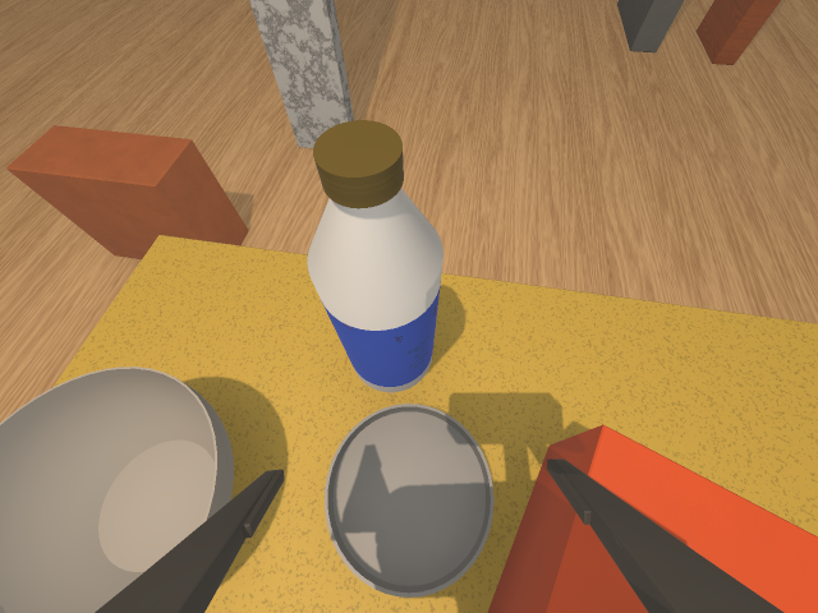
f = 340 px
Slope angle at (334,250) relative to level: 62 deg
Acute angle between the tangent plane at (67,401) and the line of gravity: 9 deg
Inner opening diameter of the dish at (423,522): 10.2cm
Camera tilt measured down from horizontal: 61 deg
